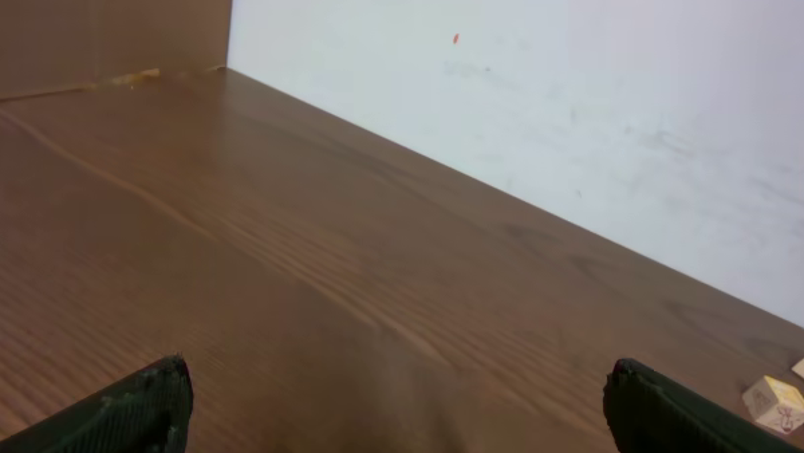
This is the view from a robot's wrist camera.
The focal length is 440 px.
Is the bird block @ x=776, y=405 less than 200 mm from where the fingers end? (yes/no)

No.

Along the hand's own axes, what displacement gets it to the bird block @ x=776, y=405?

Right 319 mm, down 224 mm, forward 191 mm.

